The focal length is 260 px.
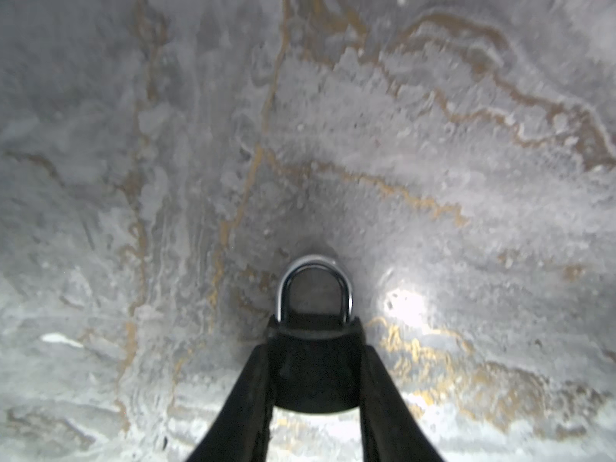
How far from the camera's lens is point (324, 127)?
8.2cm

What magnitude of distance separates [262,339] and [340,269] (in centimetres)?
3.9

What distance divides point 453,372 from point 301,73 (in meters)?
0.115

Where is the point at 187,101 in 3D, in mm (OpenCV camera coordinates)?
(-38, -38, 81)

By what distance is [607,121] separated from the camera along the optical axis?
0.261ft

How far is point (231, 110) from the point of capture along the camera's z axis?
3.20 inches

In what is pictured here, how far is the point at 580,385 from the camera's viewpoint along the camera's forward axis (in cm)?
10.1

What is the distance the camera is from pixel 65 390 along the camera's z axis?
10.5 cm

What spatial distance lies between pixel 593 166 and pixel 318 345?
0.354ft

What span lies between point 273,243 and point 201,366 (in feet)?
0.174

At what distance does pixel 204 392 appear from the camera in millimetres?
104

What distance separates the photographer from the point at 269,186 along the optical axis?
8.6cm

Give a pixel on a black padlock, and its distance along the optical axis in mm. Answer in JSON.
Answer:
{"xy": [313, 327], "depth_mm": 90}

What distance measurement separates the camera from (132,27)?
0.076m

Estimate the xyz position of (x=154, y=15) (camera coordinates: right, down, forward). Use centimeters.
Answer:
(-4.6, -6.0, 7.6)

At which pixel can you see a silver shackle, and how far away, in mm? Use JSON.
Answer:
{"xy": [315, 280], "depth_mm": 93}

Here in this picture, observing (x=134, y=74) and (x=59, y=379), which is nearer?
(x=134, y=74)
